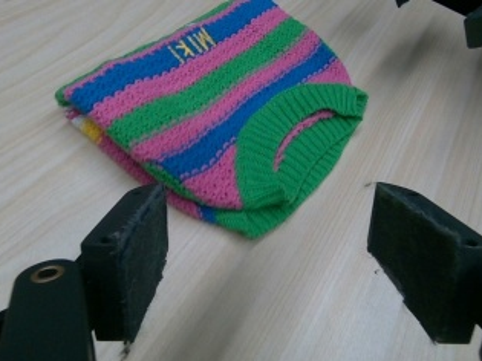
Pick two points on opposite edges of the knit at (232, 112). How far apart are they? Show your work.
Real size: about 12.9 cm
Opposite edges: (153, 42), (316, 186)
Size in pixels = sqrt((316 - 153)^2 + (186 - 42)^2) = 217 px
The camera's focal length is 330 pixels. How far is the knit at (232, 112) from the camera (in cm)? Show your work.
Depth = focal length * real size / size in pixels = 330 * 12.9 / 217 = 19.6 cm
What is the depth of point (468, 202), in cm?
21.0
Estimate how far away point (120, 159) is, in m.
0.175
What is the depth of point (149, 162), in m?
0.158
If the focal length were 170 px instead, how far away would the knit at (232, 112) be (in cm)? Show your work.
Depth = focal length * real size / size in pixels = 170 * 12.9 / 217 = 10.1 cm
